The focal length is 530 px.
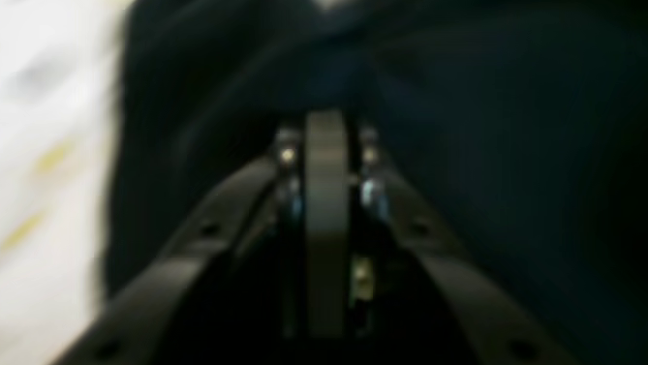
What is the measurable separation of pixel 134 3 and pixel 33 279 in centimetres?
8.4

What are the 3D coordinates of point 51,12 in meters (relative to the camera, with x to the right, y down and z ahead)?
(-0.084, -0.053, 0.161)

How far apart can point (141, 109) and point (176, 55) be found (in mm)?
18

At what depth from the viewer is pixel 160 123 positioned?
144mm

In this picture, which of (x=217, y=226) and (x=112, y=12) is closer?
(x=217, y=226)

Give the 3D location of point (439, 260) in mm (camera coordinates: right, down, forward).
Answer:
(17, 12, 79)

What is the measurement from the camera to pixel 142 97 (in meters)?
0.15

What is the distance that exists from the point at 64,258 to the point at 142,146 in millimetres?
38

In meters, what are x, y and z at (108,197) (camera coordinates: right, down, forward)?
(-0.060, 0.004, 0.147)

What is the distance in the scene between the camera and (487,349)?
6.3 cm

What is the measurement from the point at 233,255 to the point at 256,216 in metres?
0.01

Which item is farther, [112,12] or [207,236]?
[112,12]

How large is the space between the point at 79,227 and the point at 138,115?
36mm

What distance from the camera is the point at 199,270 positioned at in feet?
0.25

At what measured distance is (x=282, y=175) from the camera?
0.10 m

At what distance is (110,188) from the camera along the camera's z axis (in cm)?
14.8

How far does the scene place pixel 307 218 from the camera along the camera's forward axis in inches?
3.87

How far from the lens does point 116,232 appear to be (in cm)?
14.5

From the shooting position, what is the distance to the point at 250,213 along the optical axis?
0.09 meters
